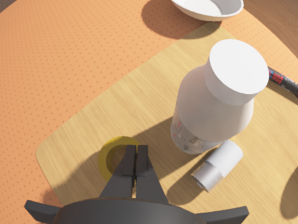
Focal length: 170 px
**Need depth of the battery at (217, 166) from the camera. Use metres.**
about 0.144 metres

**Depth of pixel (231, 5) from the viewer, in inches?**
about 9.1 inches

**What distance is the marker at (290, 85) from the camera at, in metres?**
about 0.179 metres

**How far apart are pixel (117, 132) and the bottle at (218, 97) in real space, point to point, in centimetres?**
about 13.3 centimetres

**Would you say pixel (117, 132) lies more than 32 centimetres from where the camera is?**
no

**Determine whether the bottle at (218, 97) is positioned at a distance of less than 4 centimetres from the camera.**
no

